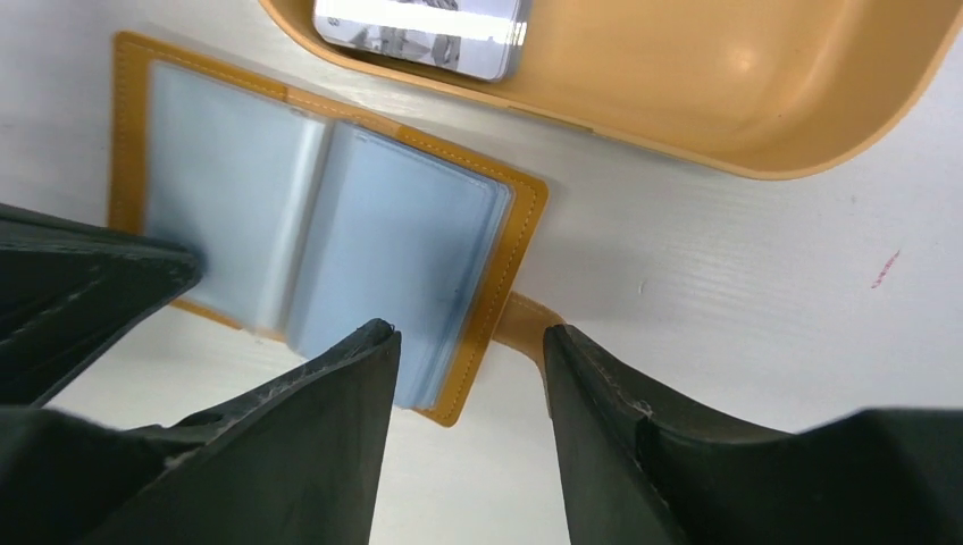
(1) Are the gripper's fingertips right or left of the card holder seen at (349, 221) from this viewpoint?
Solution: Right
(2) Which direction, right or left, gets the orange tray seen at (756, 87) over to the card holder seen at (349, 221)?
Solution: Left
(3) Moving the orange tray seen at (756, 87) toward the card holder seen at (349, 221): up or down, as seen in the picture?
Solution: Down
